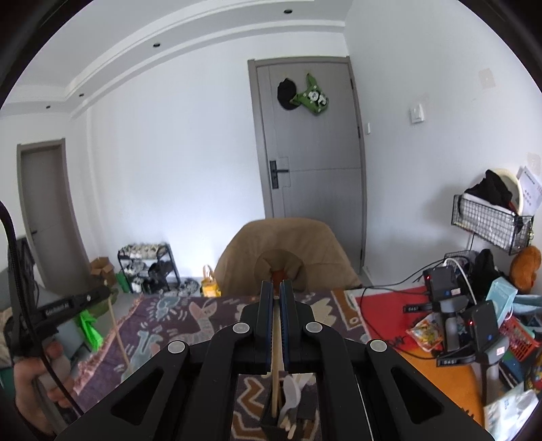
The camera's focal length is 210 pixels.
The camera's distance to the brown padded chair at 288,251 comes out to 2.5 feet.
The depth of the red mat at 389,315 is 1.5 feet.
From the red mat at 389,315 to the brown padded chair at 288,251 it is 1.4 feet.
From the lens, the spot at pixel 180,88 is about 4.6 feet away.
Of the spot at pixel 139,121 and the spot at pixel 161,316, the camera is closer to the spot at pixel 161,316.
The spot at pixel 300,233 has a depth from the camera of 2.5 feet.
